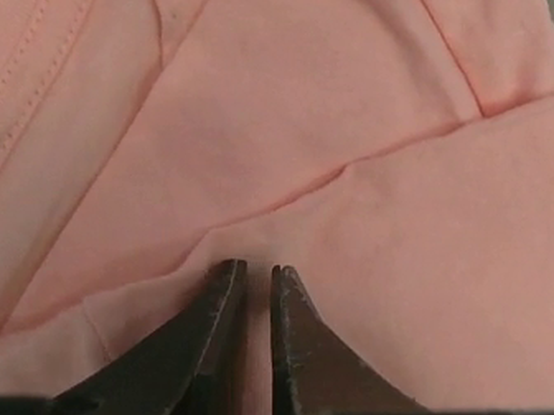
Q1. From where this photo was taken, how far away is point (73, 45)?
a) 12.1 in
b) 5.8 in
c) 8.3 in
d) 17.4 in
A1. b)

Q2. How far into the scene is point (460, 191), counting from the camera?
a) 13.9 in
b) 6.5 in
A2. b)

Q3. camera to point (58, 58) distance pls
a) 5.7 in
b) 10.9 in
A3. a)

Q4. Say the depth of point (238, 224).
a) 6.1 in
b) 9.3 in
A4. a)

Q5. Distance, point (460, 191) to point (165, 172)?
a) 3.0 in
b) 1.8 in
c) 8.2 in
d) 4.9 in
A5. a)

Q6. Report the depth value at point (165, 172).
a) 2.7 in
b) 5.9 in
A6. b)

Q7. Report the point-to-point distance between point (73, 45) and point (58, 58). Measure in inches.
A7. 0.2 in.

Q8. depth from camera for point (231, 127)
a) 2.4 in
b) 3.8 in
c) 1.5 in
d) 6.0 in
A8. d)

